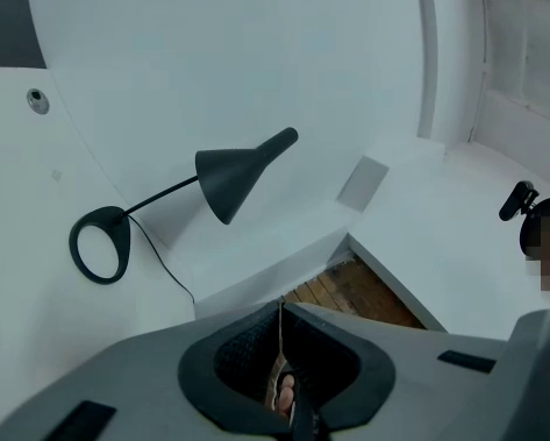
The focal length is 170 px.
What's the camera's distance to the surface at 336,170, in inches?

~24.9 in

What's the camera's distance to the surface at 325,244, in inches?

~24.7 in

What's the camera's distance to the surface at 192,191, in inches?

~18.3 in

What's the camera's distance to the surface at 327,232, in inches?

~24.0 in

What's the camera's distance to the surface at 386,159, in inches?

~22.9 in

